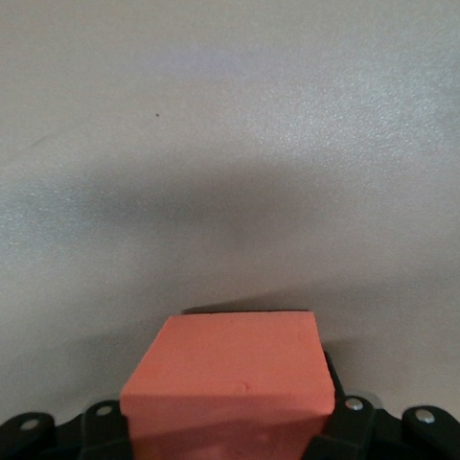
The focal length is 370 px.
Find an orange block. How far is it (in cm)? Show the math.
Pixel: (227, 385)
Endpoints: (126, 385), (333, 385)
Apparent size = 333 − 126 = 207 px
True size ≈ 6.1 cm
Distance = focal length × true size ÷ apparent size = 370 × 6.1 ÷ 207 = 10.9 cm
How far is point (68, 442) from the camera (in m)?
0.10
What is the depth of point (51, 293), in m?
0.16
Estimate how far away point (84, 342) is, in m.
0.17
